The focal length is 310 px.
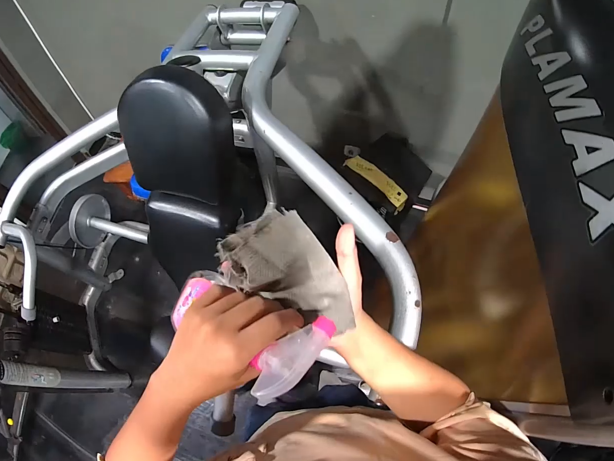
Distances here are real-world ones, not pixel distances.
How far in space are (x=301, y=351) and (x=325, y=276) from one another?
84 mm

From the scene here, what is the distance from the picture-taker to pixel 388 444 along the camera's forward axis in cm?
26.9

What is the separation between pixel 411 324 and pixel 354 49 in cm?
98.6

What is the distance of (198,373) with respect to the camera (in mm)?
227

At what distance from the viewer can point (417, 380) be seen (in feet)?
1.057

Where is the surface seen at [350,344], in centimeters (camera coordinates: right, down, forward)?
(5.2, 13.1, 33.8)

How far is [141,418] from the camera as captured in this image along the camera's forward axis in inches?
9.81

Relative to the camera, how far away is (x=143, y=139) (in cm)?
54.3

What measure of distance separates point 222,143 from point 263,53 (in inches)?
9.97

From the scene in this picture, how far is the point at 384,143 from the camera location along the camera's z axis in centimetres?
122.2

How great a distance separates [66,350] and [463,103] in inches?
77.28

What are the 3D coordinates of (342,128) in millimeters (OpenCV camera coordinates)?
(167, -460, 1344)

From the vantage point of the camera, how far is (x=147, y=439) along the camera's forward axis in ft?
0.803

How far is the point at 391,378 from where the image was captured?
0.327 m

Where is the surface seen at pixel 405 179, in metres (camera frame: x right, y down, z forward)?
(0.429, -0.219, 1.283)

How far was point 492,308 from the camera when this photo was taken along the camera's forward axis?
1.268 feet
